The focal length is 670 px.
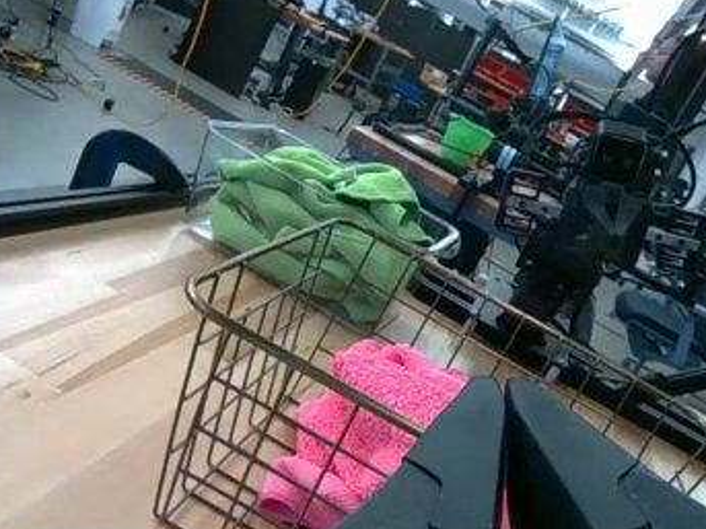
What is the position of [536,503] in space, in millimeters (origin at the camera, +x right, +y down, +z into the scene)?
(22, 29, 78)

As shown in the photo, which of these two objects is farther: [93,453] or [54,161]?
[54,161]

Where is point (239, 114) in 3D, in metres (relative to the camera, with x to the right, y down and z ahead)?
(-0.822, -1.119, 5.215)

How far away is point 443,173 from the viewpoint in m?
1.803

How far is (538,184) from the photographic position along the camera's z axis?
1.990ft

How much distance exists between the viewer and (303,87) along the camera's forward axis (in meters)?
5.479

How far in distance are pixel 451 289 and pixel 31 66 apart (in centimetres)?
380.2

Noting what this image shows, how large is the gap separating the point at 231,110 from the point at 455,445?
17.402ft

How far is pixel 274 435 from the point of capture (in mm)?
420

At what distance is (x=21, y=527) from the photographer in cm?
29.2

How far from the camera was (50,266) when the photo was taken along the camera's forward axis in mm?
491

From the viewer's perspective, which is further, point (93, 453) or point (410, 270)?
point (410, 270)

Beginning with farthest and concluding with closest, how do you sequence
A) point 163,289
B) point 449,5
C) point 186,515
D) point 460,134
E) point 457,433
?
point 449,5
point 460,134
point 163,289
point 186,515
point 457,433

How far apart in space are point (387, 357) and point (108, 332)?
187 mm

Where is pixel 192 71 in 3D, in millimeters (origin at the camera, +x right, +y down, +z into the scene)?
(-1245, -1530, 5591)

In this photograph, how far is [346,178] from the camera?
635 mm

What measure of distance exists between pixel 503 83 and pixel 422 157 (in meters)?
1.555

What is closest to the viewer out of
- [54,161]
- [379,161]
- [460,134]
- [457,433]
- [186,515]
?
[457,433]

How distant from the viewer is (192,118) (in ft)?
15.134

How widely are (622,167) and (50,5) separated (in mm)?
5317

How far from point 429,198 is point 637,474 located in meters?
1.765

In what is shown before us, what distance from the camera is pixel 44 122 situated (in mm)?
3387

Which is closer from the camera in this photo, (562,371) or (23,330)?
(23,330)
